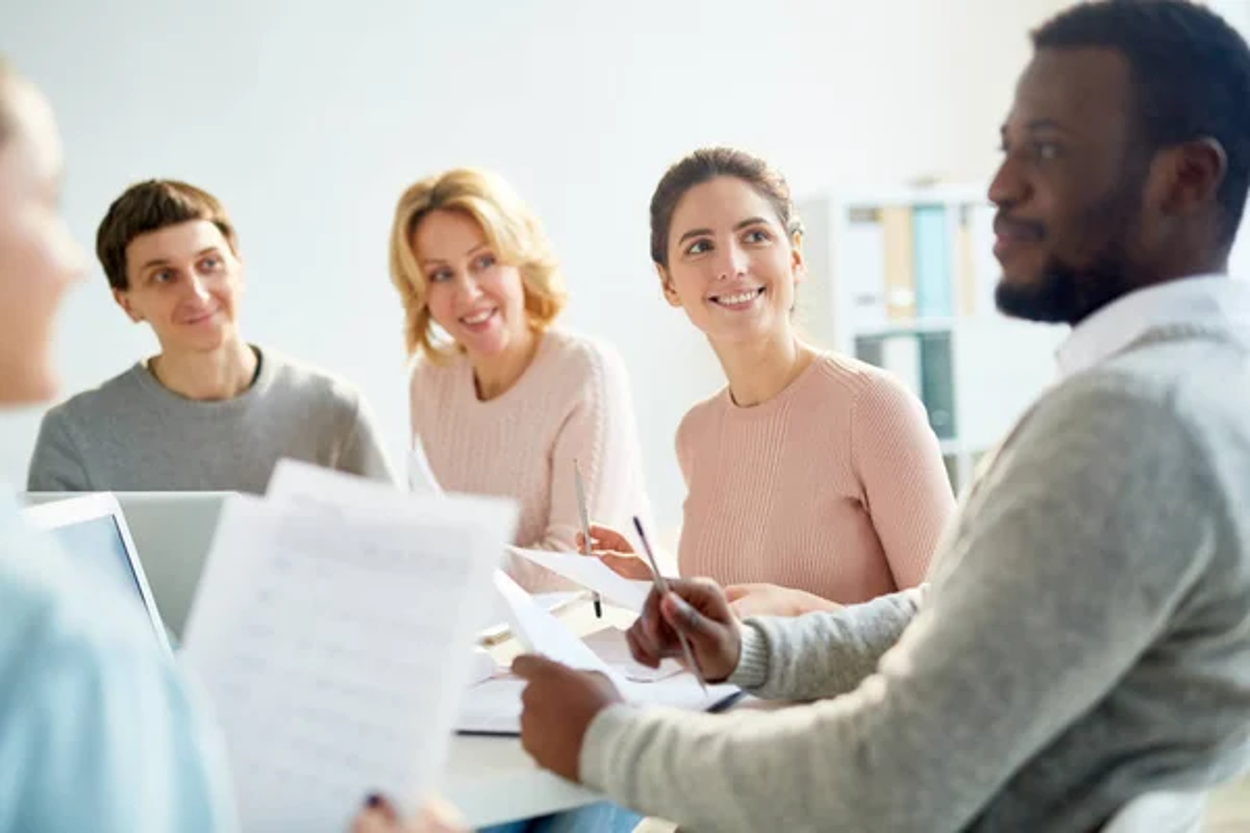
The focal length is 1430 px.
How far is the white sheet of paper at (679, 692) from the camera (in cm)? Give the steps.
Opposite edges: (461, 703), (730, 703)
Real span ≈ 27.4 cm
Apparent span = 730 − 461 = 269 px
Distance = focal length × real span ÷ apparent span = 1430 × 27.4 ÷ 269 = 145.7 cm
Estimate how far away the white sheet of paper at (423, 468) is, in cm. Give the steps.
Opposite edges: (413, 435), (440, 494)
Real span ≈ 7.4 cm
Apparent span = √((440 − 413)² + (494 − 435)²) = 65 px
Distance = focal length × real span ÷ apparent span = 1430 × 7.4 ÷ 65 = 162.8 cm
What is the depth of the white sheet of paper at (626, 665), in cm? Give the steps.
Opposite edges: (582, 638), (685, 672)
Real span ≈ 12.5 cm
Apparent span = √((685 − 582)² + (672 − 638)²) = 108 px
Distance = focal length × real span ÷ apparent span = 1430 × 12.5 ÷ 108 = 165.5 cm
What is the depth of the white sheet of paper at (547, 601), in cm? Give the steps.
Opposite edges: (478, 642), (586, 593)
Real span ≈ 16.5 cm
Apparent span = √((586 − 478)² + (642 − 593)²) = 119 px
Distance = focal length × real span ÷ apparent span = 1430 × 16.5 ÷ 119 = 198.3 cm
